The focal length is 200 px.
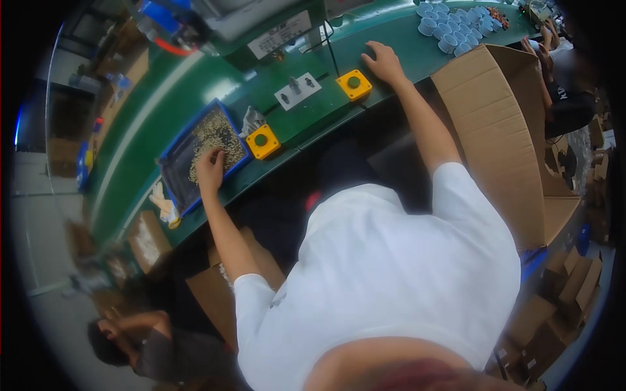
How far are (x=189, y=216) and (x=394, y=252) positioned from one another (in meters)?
0.605

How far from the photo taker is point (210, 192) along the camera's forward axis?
1.483 ft

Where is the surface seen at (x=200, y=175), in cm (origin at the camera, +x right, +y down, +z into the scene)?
(-30.3, -5.8, 45.4)

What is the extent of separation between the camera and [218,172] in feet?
1.527

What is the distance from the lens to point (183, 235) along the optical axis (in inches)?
22.37

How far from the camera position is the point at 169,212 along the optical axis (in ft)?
1.803

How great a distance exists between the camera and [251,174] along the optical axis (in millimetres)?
516

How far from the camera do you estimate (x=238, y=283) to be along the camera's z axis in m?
0.407

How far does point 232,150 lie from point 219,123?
0.107 m

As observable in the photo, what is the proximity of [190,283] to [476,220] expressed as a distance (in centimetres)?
106.4

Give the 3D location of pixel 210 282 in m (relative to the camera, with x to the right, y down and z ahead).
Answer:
(-0.542, 0.429, 0.845)

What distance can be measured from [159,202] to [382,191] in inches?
29.24

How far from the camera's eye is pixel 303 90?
0.418 meters

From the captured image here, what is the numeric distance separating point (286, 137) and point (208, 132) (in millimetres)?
278

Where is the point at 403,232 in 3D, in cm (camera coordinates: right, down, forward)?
(12.2, 5.0, 26.5)

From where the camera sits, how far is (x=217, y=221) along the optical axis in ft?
1.475

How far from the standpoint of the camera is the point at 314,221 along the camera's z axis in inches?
20.87

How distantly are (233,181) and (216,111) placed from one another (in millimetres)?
233
